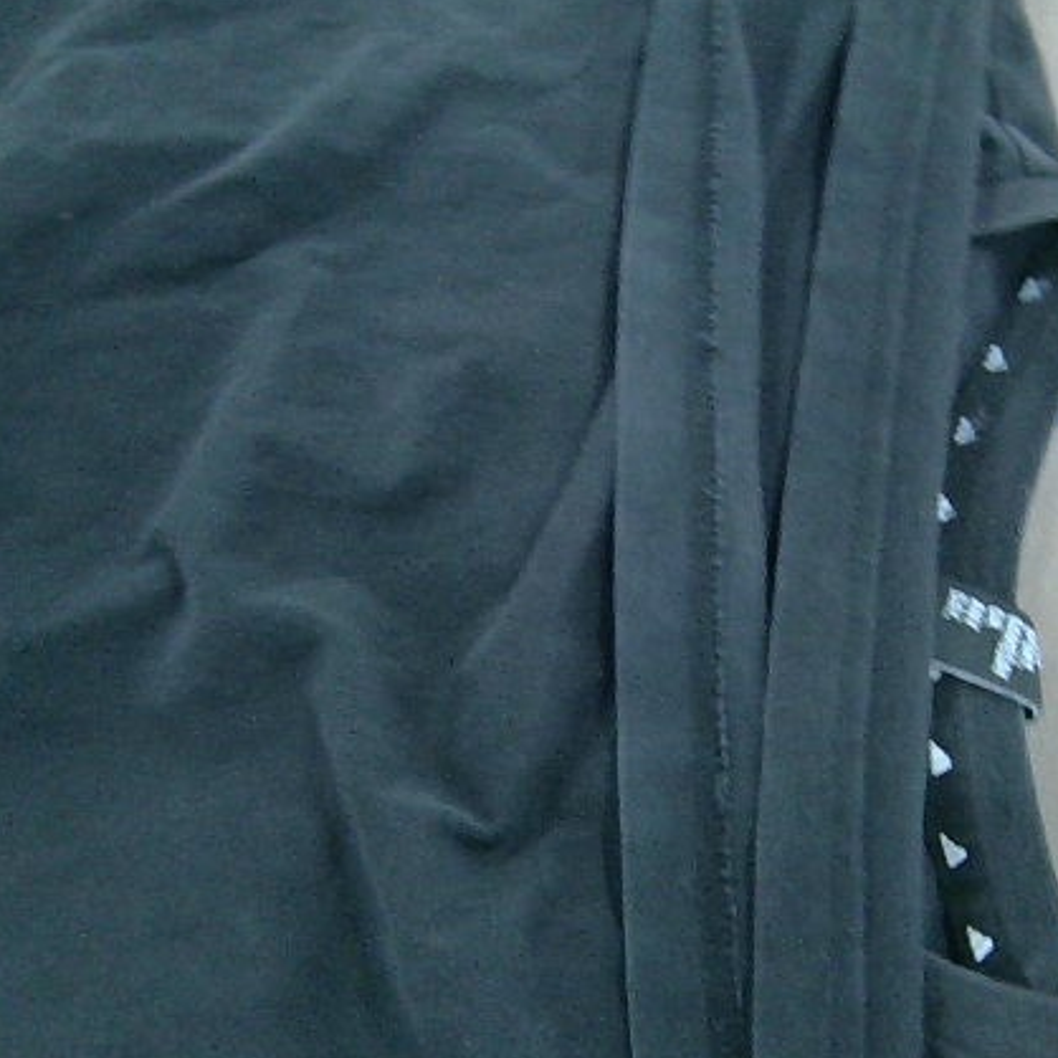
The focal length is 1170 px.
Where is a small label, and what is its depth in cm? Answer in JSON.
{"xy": [985, 636], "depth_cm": 25.0}
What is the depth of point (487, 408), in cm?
27.2
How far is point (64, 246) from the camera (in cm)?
29.3
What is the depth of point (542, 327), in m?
0.280
